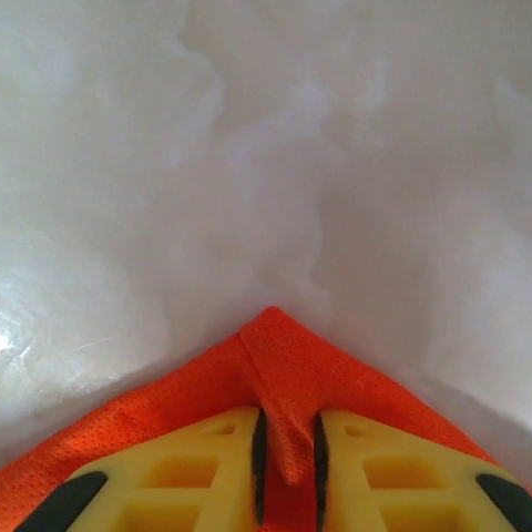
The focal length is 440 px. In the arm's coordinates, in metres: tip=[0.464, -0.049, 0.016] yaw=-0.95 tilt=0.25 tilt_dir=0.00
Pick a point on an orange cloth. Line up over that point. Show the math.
Orange cloth: at (276, 366)
Where the gripper would land: (291, 428)
Error right in the picture ≈ -0.004 m
Error up in the picture ≈ 0.017 m
Picture right, in the arm's axes = (cos(yaw), sin(yaw)) = (cos(-0.95), sin(-0.95)) = (0.582, -0.813)
Picture up, in the arm's axes = (-sin(yaw), cos(yaw)) = (0.813, 0.582)
Move = error right × picture right + error up × picture up = -0.004 × (0.582, -0.813) + 0.017 × (0.813, 0.582) = (0.011, 0.013) m
Goal = tip + move = (0.464, -0.049) + (0.011, 0.013) = (0.475, -0.036) m
Length of the move = √(0.011² + 0.013²) = 0.017 m
Lined up already (within 0.02 m)? 0.017 < 0.02, so yes
